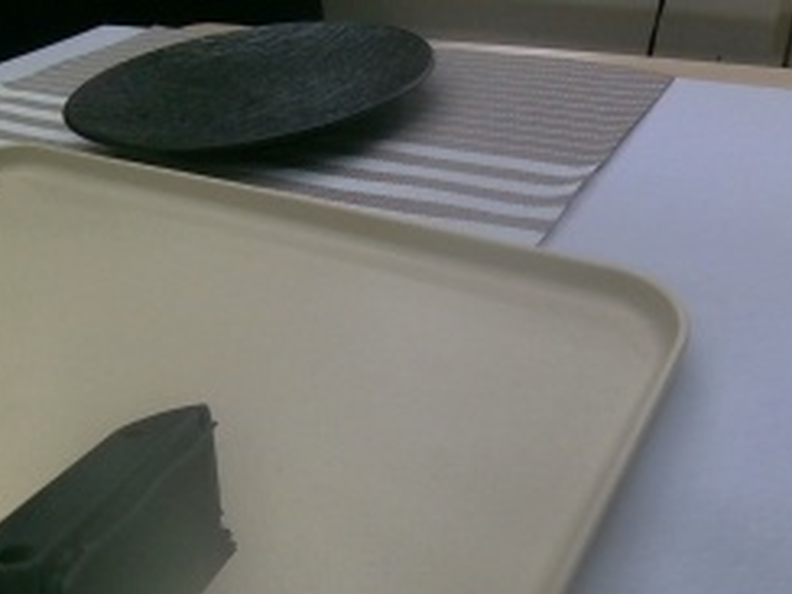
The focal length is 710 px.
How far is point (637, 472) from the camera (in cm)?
18.9
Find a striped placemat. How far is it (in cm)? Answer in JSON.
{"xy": [472, 157], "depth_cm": 33.7}
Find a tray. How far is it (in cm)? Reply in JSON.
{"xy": [423, 365], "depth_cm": 22.3}
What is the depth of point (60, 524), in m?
0.063
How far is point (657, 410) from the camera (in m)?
0.205
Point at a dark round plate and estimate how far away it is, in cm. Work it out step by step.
Pixel: (248, 89)
Endpoints: (70, 123), (429, 51)
Span in the image = √((429 − 70)² + (123 − 51)²) = 366 px
True span ≈ 19.9 cm
Distance = focal length × true span ÷ span in the image = 710 × 19.9 ÷ 366 = 38.6 cm
